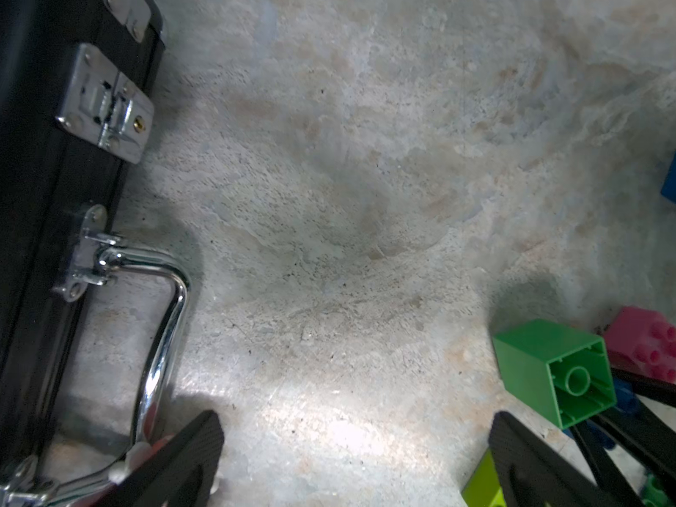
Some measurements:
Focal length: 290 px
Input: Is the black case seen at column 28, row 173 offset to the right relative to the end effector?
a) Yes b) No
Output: b
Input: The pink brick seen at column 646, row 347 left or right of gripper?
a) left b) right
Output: b
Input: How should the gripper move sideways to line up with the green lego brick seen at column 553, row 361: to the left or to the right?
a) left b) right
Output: b
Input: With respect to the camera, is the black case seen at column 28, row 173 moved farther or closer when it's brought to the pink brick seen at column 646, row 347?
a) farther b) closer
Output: a
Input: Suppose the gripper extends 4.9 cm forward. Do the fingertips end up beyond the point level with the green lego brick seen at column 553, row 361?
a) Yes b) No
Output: a
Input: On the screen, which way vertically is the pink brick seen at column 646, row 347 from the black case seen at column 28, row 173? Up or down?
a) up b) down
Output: b
